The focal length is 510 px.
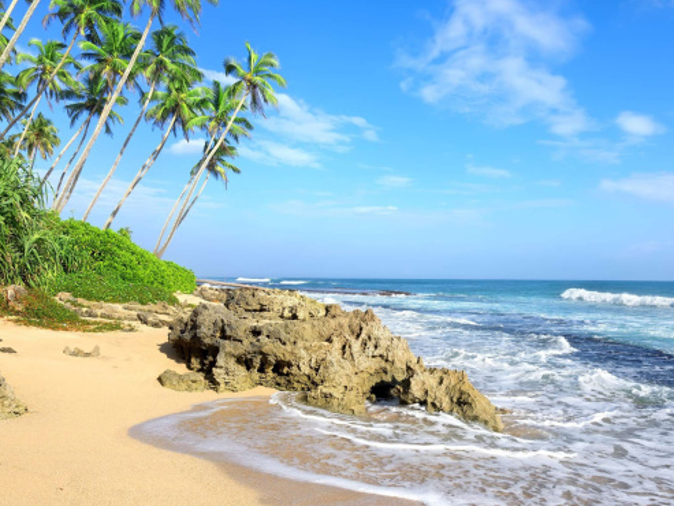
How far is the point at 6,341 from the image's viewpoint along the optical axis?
304 inches

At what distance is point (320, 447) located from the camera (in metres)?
4.86

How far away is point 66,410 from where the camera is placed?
5415 millimetres

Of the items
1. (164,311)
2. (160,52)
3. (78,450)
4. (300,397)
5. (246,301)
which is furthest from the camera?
(160,52)

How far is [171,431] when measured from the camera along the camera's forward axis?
5241 millimetres

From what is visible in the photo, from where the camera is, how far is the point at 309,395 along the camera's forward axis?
665 cm

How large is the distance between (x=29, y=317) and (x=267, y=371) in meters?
5.21

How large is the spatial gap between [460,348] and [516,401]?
5730mm

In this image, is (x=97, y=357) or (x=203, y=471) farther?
(x=97, y=357)

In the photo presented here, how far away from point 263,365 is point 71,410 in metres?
2.68

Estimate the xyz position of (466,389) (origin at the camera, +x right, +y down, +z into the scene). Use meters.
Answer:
(1.63, 1.71, 6.17)

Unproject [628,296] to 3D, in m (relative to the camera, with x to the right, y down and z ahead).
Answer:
(24.07, 3.60, 39.95)

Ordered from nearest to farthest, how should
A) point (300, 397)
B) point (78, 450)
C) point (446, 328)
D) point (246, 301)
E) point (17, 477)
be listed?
point (17, 477)
point (78, 450)
point (300, 397)
point (246, 301)
point (446, 328)

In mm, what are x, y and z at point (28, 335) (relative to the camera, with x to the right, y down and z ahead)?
(-4968, 1359, 8553)

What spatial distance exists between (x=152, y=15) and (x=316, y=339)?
2179cm

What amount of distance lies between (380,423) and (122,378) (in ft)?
12.0

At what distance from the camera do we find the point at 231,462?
4.33 m

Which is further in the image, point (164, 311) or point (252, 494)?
point (164, 311)

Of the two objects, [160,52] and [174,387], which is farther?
[160,52]

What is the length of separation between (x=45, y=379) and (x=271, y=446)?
3216 mm

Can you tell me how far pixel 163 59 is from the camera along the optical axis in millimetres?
28535

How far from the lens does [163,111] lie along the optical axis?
32341 millimetres

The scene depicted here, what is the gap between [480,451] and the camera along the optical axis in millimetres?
4830
